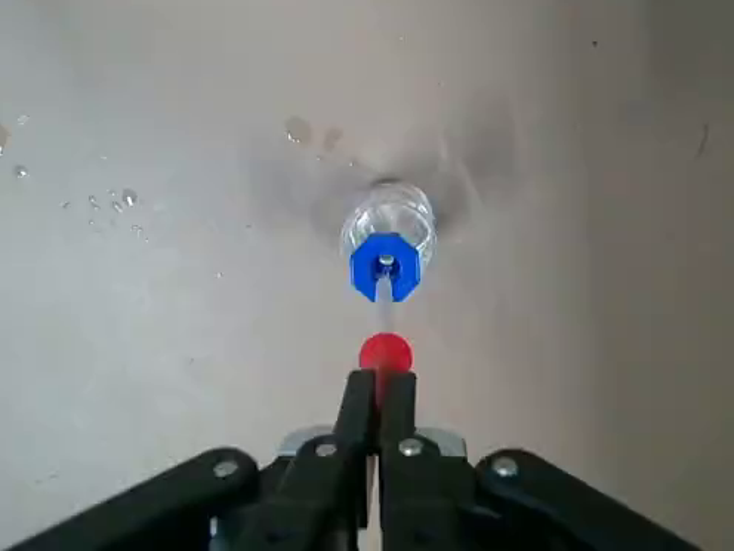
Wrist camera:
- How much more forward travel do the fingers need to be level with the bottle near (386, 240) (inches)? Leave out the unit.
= 5.3
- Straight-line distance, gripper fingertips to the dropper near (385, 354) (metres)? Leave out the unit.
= 0.013
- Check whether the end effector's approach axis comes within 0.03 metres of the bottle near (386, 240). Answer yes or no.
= yes
